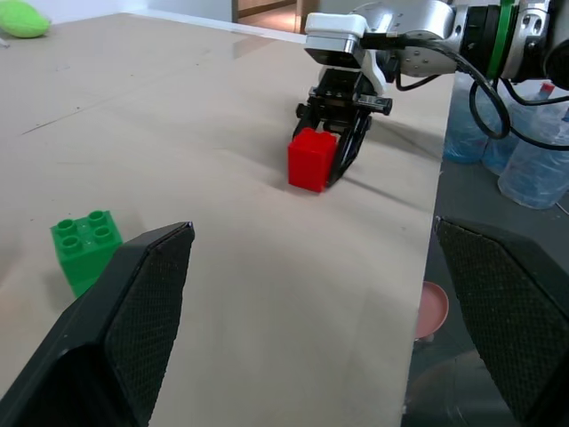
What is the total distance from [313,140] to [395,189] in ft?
0.28

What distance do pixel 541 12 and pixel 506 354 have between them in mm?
321

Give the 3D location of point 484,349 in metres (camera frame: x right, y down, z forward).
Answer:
(0.045, 0.031, 0.079)

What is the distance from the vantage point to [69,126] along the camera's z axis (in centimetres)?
36.5

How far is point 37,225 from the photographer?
245 mm

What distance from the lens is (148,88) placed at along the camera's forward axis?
458 mm

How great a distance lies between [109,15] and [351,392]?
0.96m

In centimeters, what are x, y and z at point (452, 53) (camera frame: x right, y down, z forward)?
(13.7, -13.0, 28.3)

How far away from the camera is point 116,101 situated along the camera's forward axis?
41.9cm

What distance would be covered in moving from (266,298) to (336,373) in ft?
0.19

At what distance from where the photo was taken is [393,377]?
17.5cm

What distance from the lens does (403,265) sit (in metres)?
0.24

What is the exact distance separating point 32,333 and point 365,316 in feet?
0.59

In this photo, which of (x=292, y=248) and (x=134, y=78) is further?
(x=134, y=78)

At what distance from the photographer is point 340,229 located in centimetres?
26.1

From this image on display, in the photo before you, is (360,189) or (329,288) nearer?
(329,288)

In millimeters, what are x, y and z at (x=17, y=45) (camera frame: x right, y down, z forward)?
(-453, -284, 588)

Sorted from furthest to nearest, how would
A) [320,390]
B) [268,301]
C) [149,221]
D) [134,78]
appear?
[134,78]
[149,221]
[268,301]
[320,390]

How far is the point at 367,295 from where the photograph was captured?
0.21 meters

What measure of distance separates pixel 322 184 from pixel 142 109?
0.805 feet

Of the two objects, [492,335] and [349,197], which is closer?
[492,335]

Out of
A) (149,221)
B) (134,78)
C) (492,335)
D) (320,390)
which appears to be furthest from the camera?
(134,78)

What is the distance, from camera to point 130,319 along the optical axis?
0.06 meters
